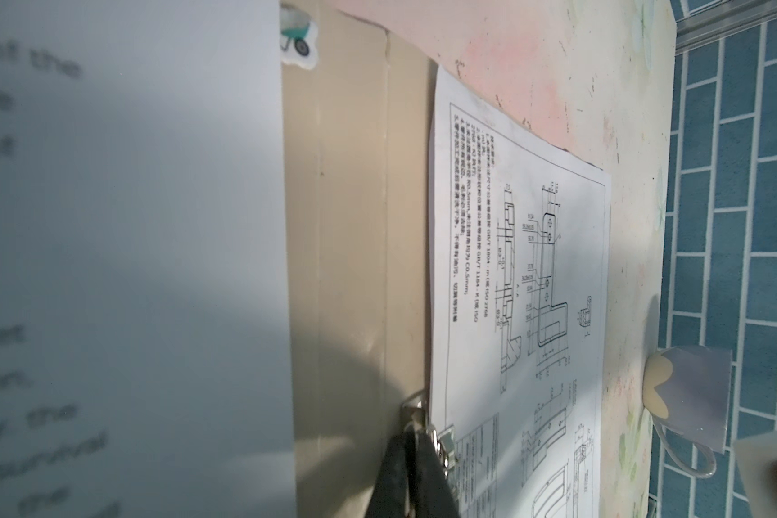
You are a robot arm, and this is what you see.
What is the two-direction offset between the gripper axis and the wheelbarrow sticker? Left by 2.5 cm, up by 10.3 cm
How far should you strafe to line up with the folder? Left by 1.5 cm
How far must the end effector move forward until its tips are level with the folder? Approximately 2.1 cm
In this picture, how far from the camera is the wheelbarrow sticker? Approximately 7.2 cm
